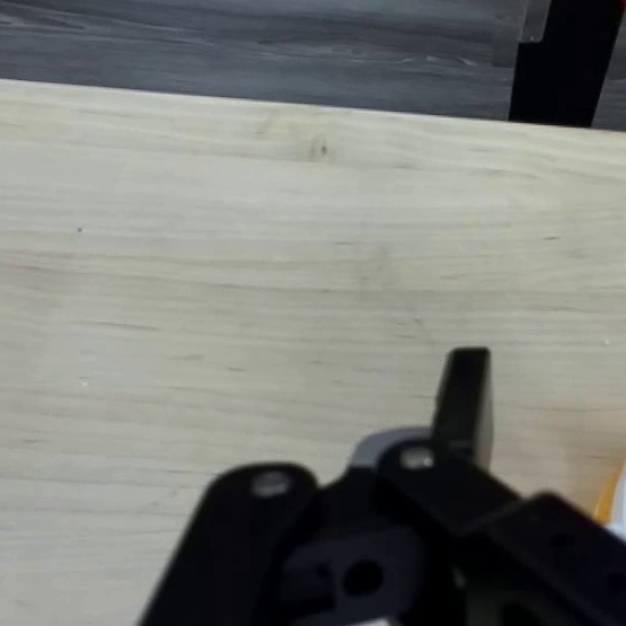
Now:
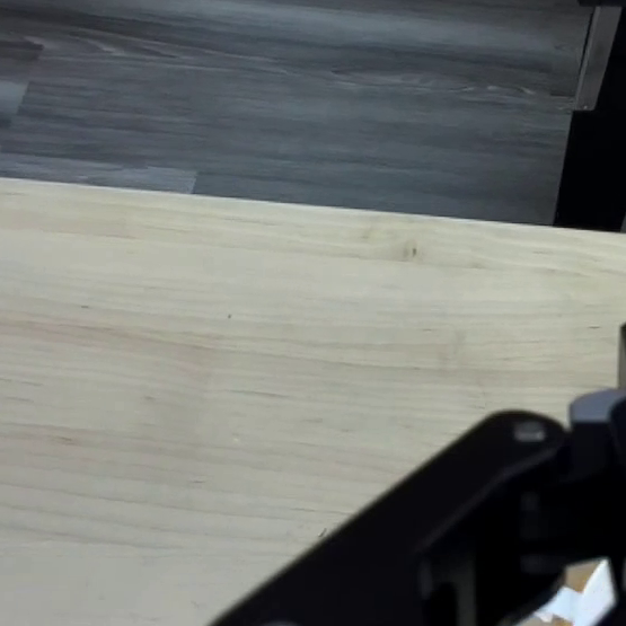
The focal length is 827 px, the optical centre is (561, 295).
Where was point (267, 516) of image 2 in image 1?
[127, 481]
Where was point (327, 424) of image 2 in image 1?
[210, 362]
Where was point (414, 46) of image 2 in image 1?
[346, 16]
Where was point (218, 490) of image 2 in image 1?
[59, 449]
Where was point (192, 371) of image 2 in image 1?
[26, 299]
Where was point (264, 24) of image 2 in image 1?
out of view
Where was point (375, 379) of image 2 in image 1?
[273, 305]
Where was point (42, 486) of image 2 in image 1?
out of view
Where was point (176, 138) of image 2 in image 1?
hidden
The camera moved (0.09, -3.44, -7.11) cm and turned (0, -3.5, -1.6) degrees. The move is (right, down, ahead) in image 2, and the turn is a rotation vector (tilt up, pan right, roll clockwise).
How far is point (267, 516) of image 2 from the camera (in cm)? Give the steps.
In image 1: (127, 481)
Lens distortion: small
Without the rotation = (127, 481) rotated by (0, 3.5, 1.6) degrees = (185, 464)
Disparity in x = 185 - 267 = -82 px
Pixels from centre = 185 - 561 = -376 px
Depth = (focal length * move right - pixels from centre * move ahead) / disparity = (827 * 0.09 - (-376) * (-7.11)) / (-82) = (74.43 - 2673.36) / (-82) = -2598.93 / (-82) = 31.7 cm
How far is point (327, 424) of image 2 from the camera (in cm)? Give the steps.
In image 1: (210, 362)
Lens distortion: small
Without the rotation = (210, 362) rotated by (0, 3.5, 1.6) degrees = (267, 352)
Disparity in y = 352 - 424 = -72 px
Pixels from centre = 352 - 295 = 57 px
Depth = (focal length * move down - pixels from centre * move ahead) / disparity = (827 * (-3.44) - 57 * (-7.11)) / (-72) = (-2844.88 - (-405.27)) / (-72) = -2439.61 / (-72) = 33.9 cm
